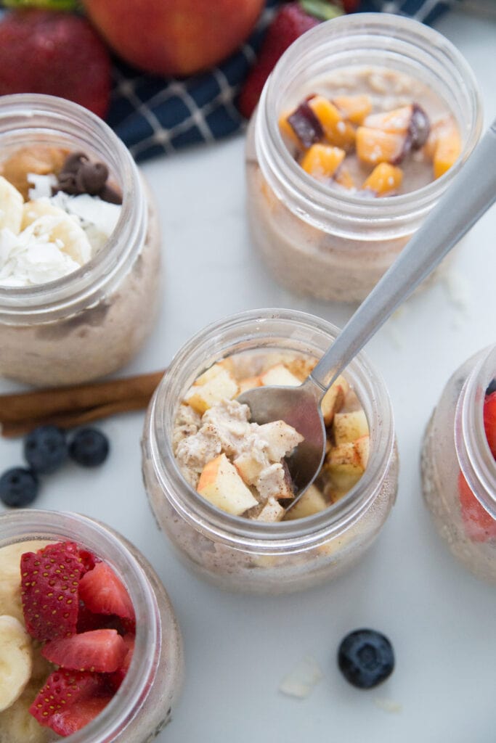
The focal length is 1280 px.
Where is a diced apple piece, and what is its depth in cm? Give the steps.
Position in the image: (224, 487)
Opposite edges: (206, 464), (245, 509)
Apparent span = sqrt((245 - 206)^2 + (509 - 464)^2) = 60 px
Real span: about 1.8 cm
Distance = focal length * real span / apparent span = 1280 * 1.8 / 60 = 38.4 cm
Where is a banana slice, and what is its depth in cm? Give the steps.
Position in the image: (57, 228)
Opposite edges: (24, 204), (91, 255)
Apparent span = sqrt((91 - 24)^2 + (255 - 204)^2) = 84 px
Real span: about 2.8 cm
Distance = focal length * real span / apparent span = 1280 * 2.8 / 84 = 42.7 cm
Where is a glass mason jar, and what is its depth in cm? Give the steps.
Position in the image: (344, 218)
Opposite edges: (295, 291), (400, 17)
Apparent span = sqrt((400 - 295)^2 + (291 - 17)^2) = 293 px
Real span: about 10.1 cm
Distance = focal length * real span / apparent span = 1280 * 10.1 / 293 = 44.1 cm
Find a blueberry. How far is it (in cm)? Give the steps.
Position in the image: (366, 658)
Opposite edges: (361, 629), (370, 688)
Apparent span = sqrt((370 - 361)^2 + (688 - 629)^2) = 60 px
Real span: about 2.0 cm
Distance = focal length * real span / apparent span = 1280 * 2.0 / 60 = 42.7 cm
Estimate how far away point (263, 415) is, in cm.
40.2
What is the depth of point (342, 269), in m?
0.436
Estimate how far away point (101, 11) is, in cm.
46.8
